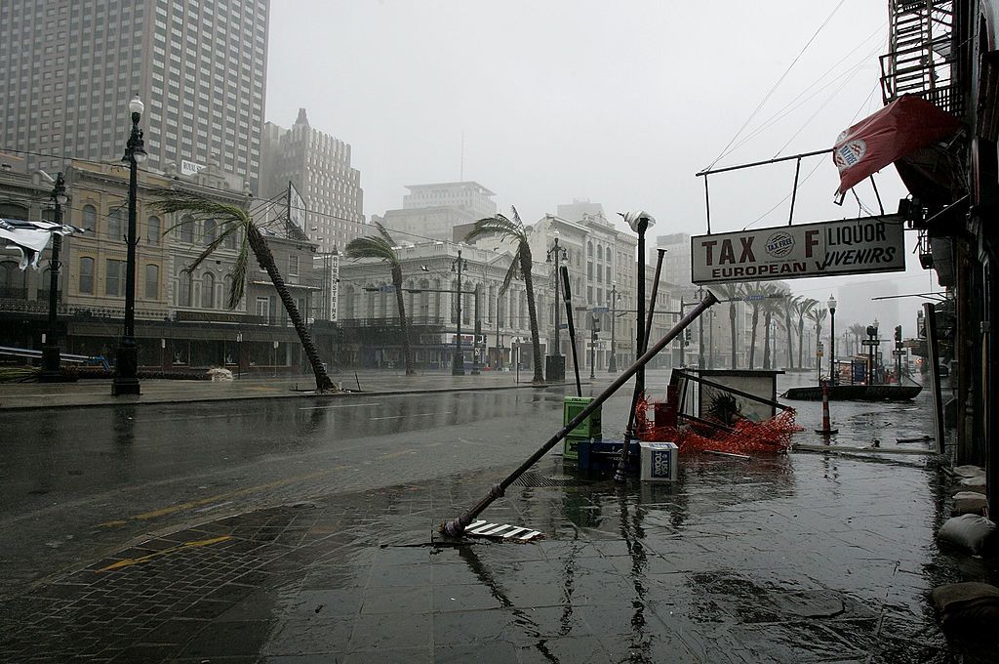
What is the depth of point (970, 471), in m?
7.70
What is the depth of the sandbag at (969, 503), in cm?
575.8
